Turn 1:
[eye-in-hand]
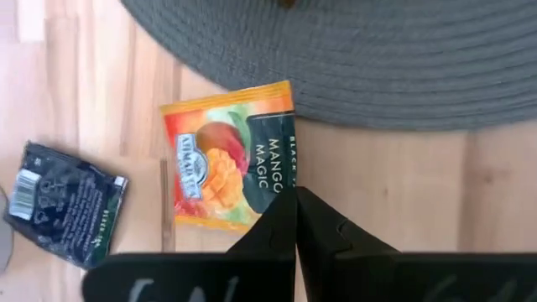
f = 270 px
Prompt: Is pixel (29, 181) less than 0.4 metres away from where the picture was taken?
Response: yes

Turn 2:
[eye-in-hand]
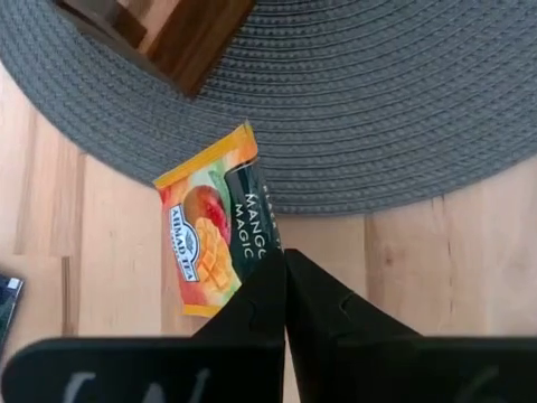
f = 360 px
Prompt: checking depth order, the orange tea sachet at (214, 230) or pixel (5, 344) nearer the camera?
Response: orange tea sachet at (214, 230)

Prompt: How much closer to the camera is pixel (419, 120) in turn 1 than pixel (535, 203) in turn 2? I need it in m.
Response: 0.036

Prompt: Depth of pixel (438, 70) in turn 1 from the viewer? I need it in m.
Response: 0.110

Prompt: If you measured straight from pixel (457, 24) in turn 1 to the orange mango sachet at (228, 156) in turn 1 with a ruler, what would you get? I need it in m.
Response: 0.110

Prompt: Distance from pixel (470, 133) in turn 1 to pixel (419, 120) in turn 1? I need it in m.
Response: 0.021

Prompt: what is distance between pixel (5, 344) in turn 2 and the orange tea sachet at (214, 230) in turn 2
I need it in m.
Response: 0.142

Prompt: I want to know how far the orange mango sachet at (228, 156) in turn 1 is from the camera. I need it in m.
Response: 0.127

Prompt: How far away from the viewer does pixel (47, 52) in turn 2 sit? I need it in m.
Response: 0.180

